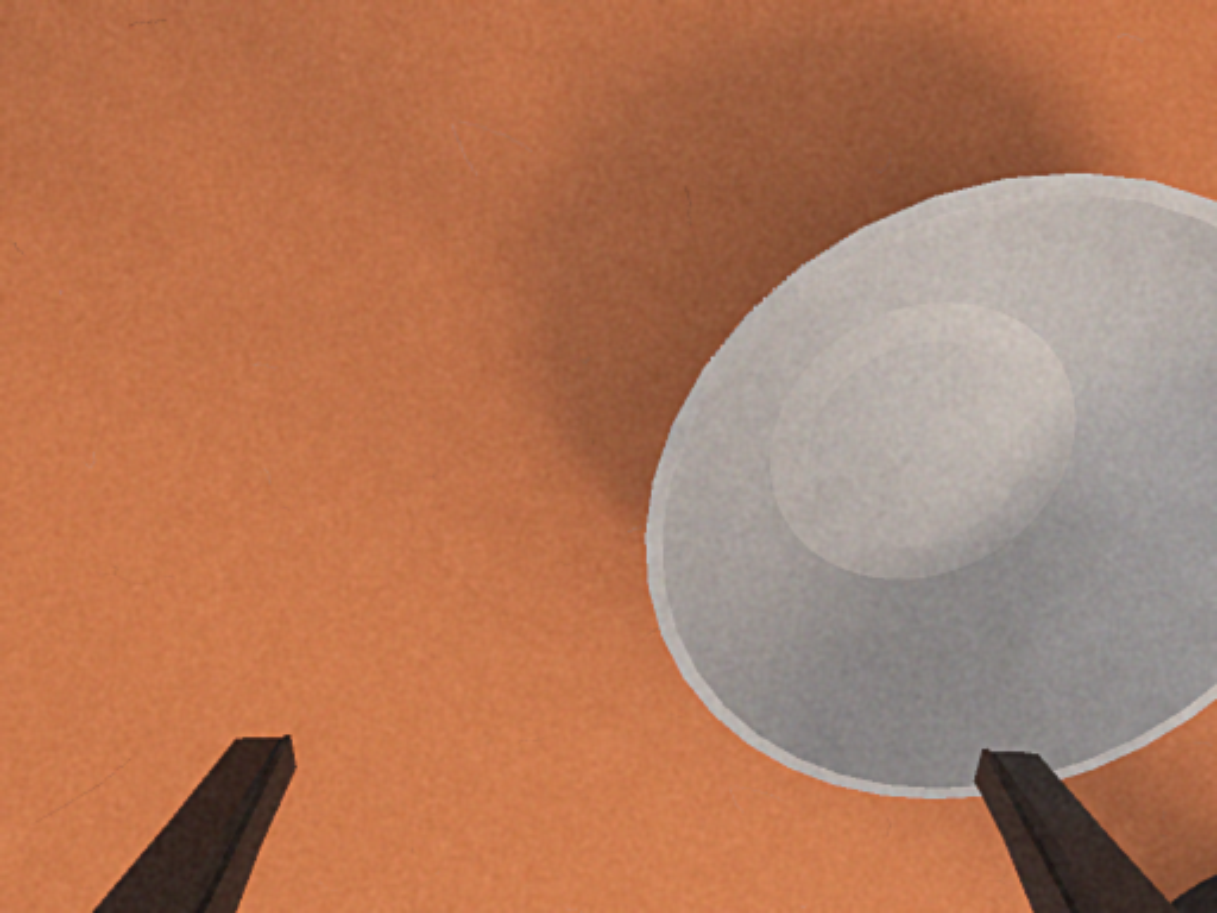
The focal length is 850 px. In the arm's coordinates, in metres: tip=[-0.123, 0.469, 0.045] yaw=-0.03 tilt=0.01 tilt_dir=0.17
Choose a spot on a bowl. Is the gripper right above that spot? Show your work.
Bowl: at (956, 490)
Going straight down, the gripper lands at: (621, 458)
Gap right in the picture ≈ 0.077 m
Gap up in the picture ≈ -0.006 m
Picture right, in the arm's axes = (cos(yaw), sin(yaw)) = (cos(-0.03), sin(-0.03)) = (1.000, -0.030)
Picture up, in the arm's axes = (-sin(yaw), cos(yaw)) = (0.030, 1.000)
Move = gap right * picture right + gap up * picture up = 0.077 * (1.000, -0.030) + (-0.006) * (0.030, 1.000) = (0.077, -0.008) m
New position = tip + move = (-0.123, 0.469) + (0.077, -0.008) = (-0.046, 0.461) m
Length of the move = sqrt(0.077^2 + (-0.008)^2) = 0.077 m
Lined up (within 0.02 m)? 0.077 >= 0.02, so no
